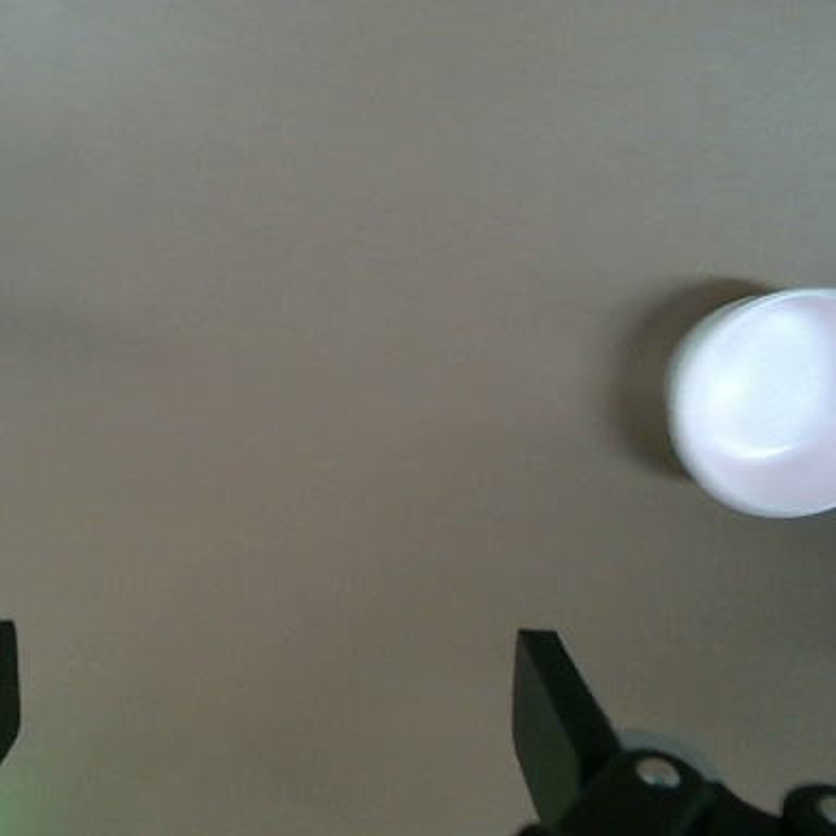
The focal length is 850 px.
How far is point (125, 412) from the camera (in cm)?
50.2
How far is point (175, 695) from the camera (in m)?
0.542
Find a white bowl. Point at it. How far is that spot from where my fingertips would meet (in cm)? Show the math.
Where the fingertips would meet: at (267, 676), depth ≈ 16.4 cm
White bowl: at (795, 386), depth ≈ 44.0 cm
Forward = object depth − fingertip depth = 44.0 − 16.4 = 27.6 cm
Right of the fingertips ≈ 26.0 cm
Down from the fingertips ≈ -4.7 cm
Total distance = √(forward² + right² + down²) = √(27.6² + 26.0² + (-4.7)²) = 38.2 cm
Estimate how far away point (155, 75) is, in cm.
45.6
